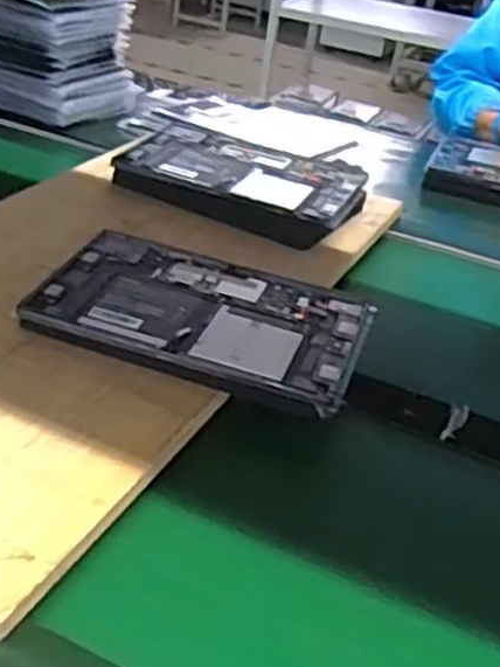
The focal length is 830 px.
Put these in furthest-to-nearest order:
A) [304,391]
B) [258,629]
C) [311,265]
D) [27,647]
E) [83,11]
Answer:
[83,11], [311,265], [304,391], [258,629], [27,647]

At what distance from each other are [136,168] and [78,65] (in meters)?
0.27

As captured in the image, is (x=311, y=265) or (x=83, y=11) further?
(x=83, y=11)

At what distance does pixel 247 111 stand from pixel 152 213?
0.51 meters

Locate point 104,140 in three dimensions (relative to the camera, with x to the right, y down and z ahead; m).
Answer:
(-0.198, -0.262, 1.123)

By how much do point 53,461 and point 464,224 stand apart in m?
0.70

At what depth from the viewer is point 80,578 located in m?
0.48

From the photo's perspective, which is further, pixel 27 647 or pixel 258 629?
pixel 258 629

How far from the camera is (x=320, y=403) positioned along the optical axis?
1.962 feet

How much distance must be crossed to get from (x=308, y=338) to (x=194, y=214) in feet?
0.78

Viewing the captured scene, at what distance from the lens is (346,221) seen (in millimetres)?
897

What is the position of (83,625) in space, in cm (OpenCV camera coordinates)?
(-9.1, 16.0, 45.4)

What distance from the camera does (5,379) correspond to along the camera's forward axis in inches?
23.31

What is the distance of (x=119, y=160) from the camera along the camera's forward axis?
90.7cm

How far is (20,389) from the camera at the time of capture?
58.4 cm

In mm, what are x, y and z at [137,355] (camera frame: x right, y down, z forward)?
(-85, 17, 624)

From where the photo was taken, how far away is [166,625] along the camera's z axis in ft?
1.55

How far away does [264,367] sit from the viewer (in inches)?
24.68

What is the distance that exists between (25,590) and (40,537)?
0.126 ft

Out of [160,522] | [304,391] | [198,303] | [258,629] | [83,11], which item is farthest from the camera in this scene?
[83,11]

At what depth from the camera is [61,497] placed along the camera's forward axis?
0.50 meters

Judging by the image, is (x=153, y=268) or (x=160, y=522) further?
(x=153, y=268)

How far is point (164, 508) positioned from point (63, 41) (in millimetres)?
701
